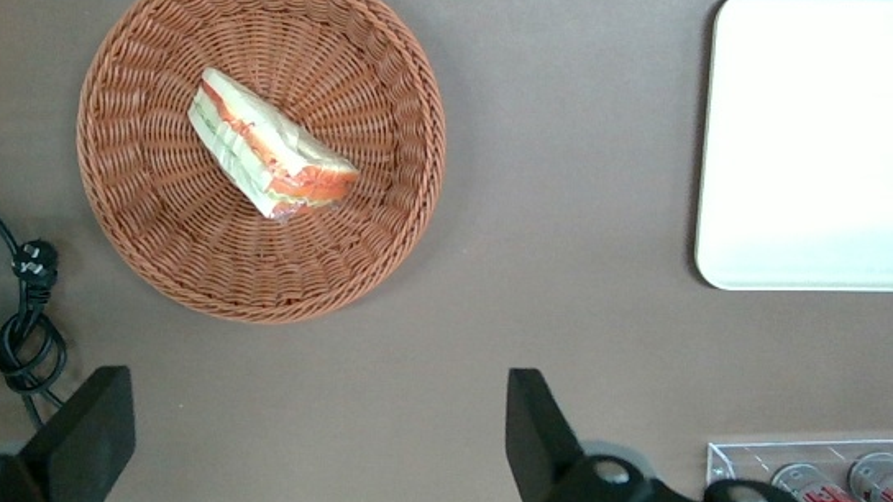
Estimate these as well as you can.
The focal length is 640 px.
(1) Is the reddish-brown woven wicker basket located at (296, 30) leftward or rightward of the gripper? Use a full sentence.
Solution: To reach the reddish-brown woven wicker basket, the hand has to go left.
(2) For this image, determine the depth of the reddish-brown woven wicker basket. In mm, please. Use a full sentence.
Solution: The z-distance from the camera to the reddish-brown woven wicker basket is 529mm.
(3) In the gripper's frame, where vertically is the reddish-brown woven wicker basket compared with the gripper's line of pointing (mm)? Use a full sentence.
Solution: Looking through the wrist camera, the vertical separation between the gripper's forward line and the reddish-brown woven wicker basket is 109mm up.
